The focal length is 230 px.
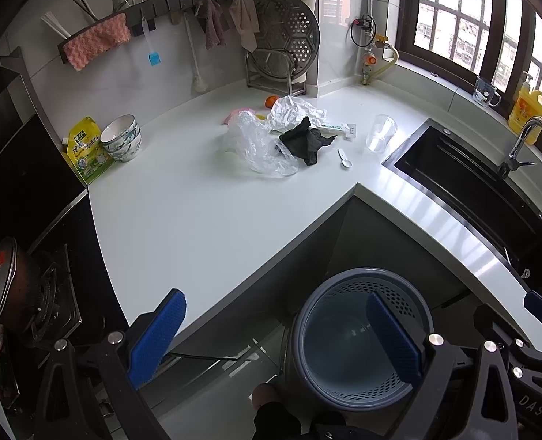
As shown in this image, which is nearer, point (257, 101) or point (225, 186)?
point (225, 186)

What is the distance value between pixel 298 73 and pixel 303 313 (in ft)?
2.107

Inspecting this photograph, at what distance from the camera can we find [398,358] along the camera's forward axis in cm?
6.8

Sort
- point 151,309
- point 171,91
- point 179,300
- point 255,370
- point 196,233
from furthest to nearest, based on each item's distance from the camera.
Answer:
point 255,370 > point 171,91 > point 196,233 > point 151,309 > point 179,300

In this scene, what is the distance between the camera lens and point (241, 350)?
90.0cm

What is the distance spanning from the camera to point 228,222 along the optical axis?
381mm

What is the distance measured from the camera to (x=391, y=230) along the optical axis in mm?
442

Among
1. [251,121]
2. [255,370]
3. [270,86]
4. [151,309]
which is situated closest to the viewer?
[151,309]

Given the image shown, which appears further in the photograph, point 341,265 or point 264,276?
point 341,265

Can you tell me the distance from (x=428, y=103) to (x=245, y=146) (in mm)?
739

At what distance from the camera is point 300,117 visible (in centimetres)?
52.4

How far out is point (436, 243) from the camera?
33.1 centimetres

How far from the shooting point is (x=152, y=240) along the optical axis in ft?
1.209

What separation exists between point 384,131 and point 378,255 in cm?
31.3

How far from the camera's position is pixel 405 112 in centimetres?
61.9

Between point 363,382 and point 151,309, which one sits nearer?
point 151,309

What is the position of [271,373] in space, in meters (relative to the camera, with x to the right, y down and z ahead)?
(0.000, 0.723, 0.876)

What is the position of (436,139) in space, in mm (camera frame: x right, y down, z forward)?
(574, -287, 585)

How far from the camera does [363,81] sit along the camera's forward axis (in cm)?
73.9

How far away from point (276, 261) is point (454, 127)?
0.819 meters

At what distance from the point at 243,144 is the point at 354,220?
31.7 centimetres

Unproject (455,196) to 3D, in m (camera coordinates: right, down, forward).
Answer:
(0.687, -0.098, 0.623)

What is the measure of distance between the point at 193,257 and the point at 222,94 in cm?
63.6
